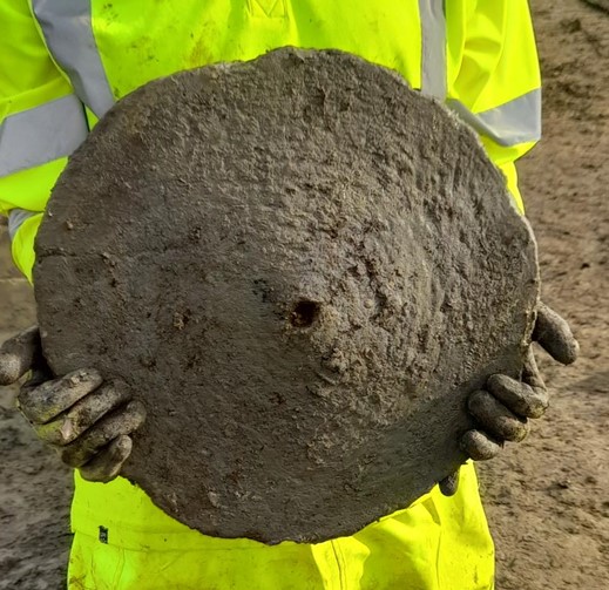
For the circular stone disc @ (285, 289), the width is 39.2 cm.
The Euclidean distance from the circular stone disc @ (285, 289) to the work glove @ (515, 397) measures 21.1 cm.
The circular stone disc @ (285, 289) appears at a camera distance of 113.7 cm.
In camera coordinates, the work glove @ (515, 397) has a depth of 118.3 cm.
